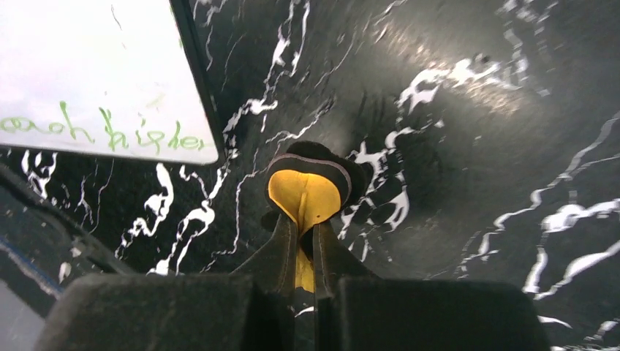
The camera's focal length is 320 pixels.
How far does the surface at (x=401, y=159) lie from the point of view of this shot? Give it in meters. Round it. Just the number.

0.20

Between the surface at (x=373, y=142) and the surface at (x=38, y=252), which is at greater depth?

surface at (x=38, y=252)

Estimate the camera's range to the surface at (x=122, y=175). Give it in meters. Round it. Just the number.

0.27

I'd like the distance from the camera to the surface at (x=512, y=82). Give it in meters. Round it. Just the number.

0.17

Can you tell how far the surface at (x=93, y=240) is from the camera? Give it in meters. Round it. Just the number.

0.31

